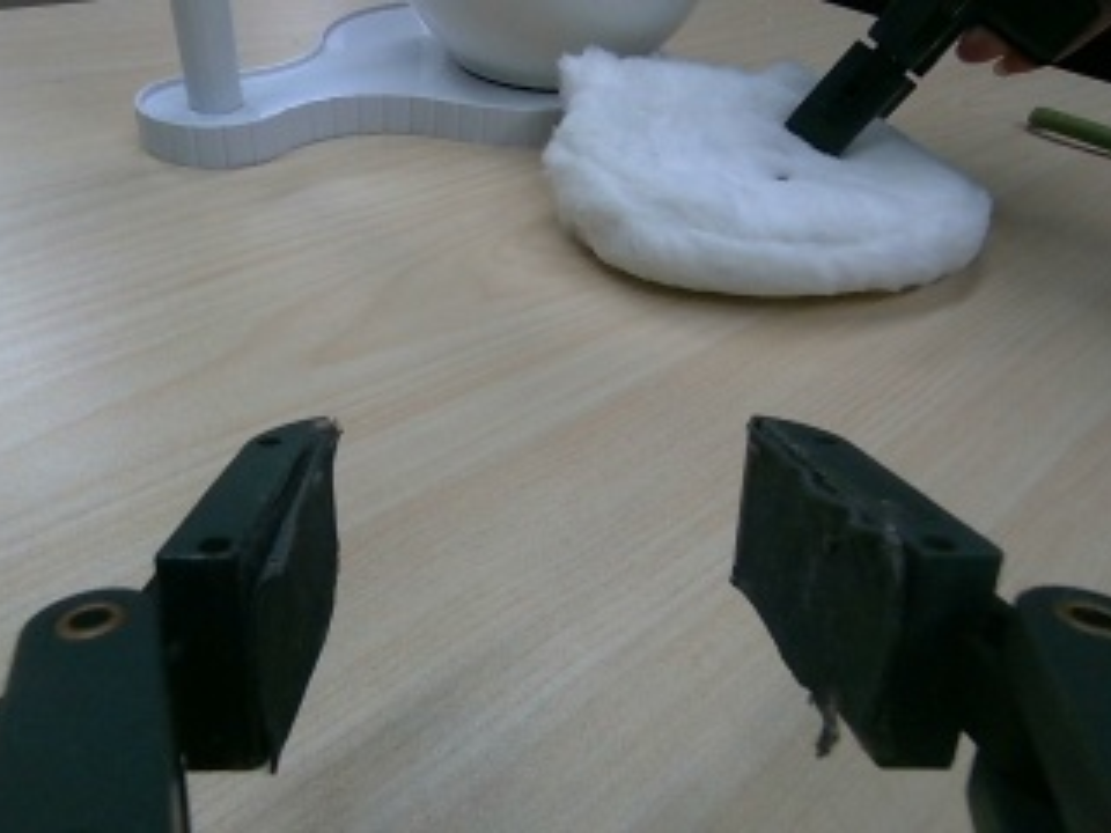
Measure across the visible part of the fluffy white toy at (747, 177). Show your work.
Real span ≈ 14.6 cm
Opposite edges: (545, 163), (988, 195)
Span in pixels = √((988 − 545)² + (195 − 163)²) = 444 px
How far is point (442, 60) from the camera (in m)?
0.34
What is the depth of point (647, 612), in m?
0.14
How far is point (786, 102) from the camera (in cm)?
27.4
